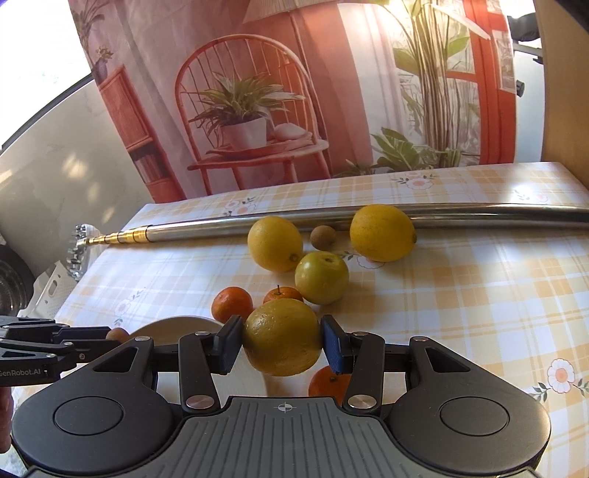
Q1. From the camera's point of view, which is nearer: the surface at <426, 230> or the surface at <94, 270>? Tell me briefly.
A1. Should be the surface at <426, 230>.

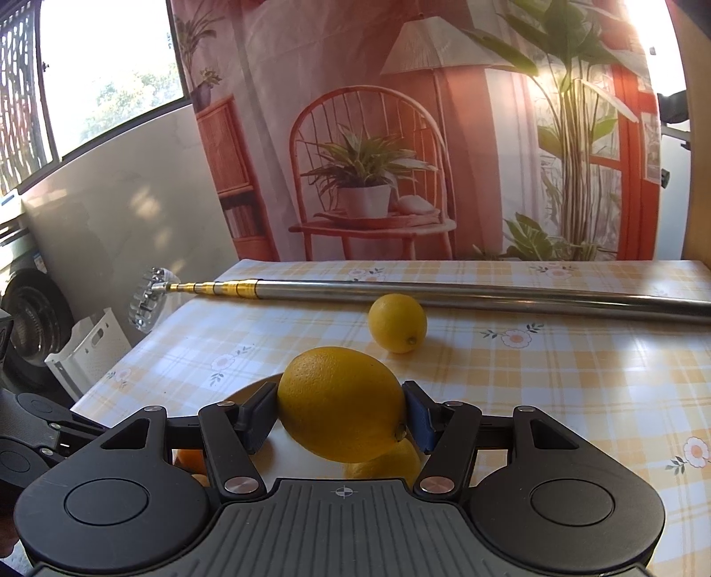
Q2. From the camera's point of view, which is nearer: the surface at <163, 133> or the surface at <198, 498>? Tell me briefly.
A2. Should be the surface at <198, 498>.

